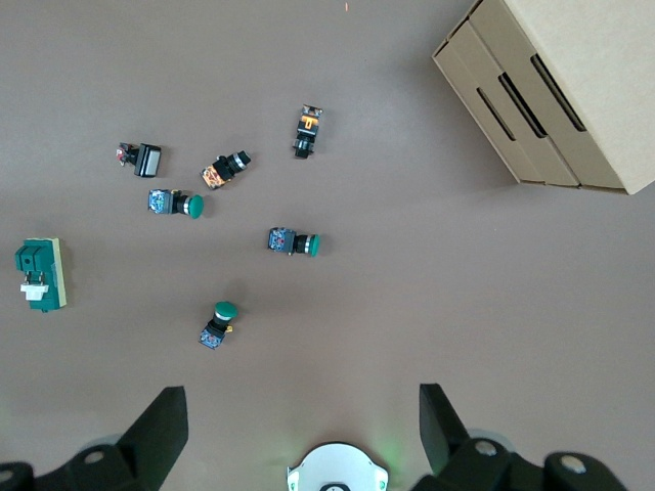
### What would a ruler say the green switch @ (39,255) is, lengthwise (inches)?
4.9 inches

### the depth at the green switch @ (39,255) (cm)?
63.1 centimetres

